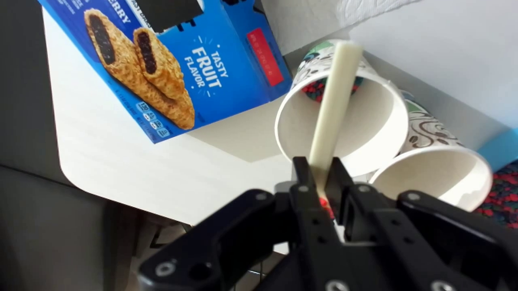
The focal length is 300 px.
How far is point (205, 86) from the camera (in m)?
0.275
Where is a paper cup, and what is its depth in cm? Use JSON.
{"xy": [380, 117], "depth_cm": 23.3}
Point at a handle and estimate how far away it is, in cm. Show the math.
Location: (336, 101)
Opposite edges: (318, 115), (342, 121)
Span in pixels = sqrt((342 - 318)^2 + (121 - 115)^2) = 25 px
Actual span: about 1.2 cm
Depth = focal length * actual span / span in pixels = 300 * 1.2 / 25 = 14.4 cm
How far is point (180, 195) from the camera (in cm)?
43.4
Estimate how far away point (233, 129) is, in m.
0.352
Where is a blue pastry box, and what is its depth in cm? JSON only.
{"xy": [226, 64], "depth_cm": 26.0}
